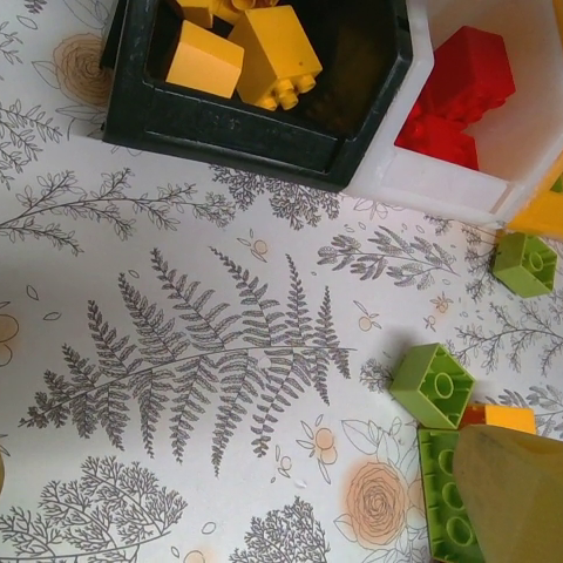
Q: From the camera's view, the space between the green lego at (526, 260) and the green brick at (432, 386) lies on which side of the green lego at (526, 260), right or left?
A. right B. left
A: B
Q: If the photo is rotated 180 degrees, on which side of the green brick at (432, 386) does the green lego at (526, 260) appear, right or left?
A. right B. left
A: B
